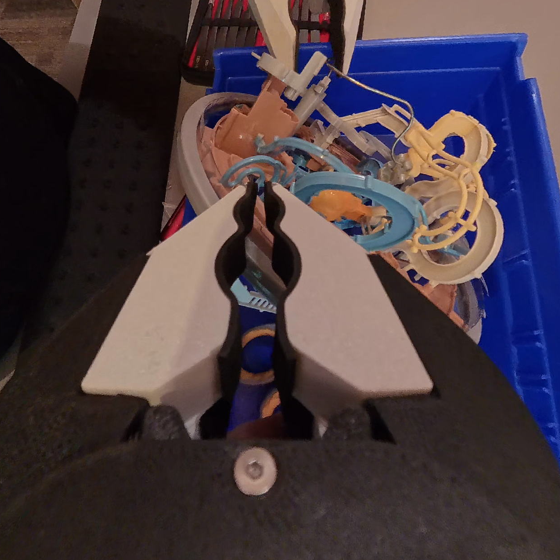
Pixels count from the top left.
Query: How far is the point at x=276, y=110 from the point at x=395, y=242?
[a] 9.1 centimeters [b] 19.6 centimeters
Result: a
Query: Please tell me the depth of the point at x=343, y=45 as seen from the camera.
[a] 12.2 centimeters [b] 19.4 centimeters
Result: b
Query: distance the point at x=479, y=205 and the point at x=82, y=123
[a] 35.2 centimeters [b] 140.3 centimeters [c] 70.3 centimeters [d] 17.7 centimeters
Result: a
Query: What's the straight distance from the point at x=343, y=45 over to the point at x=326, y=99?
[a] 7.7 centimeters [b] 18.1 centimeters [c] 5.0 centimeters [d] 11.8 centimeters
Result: a
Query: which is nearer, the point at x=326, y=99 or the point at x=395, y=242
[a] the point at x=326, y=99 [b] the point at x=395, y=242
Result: b
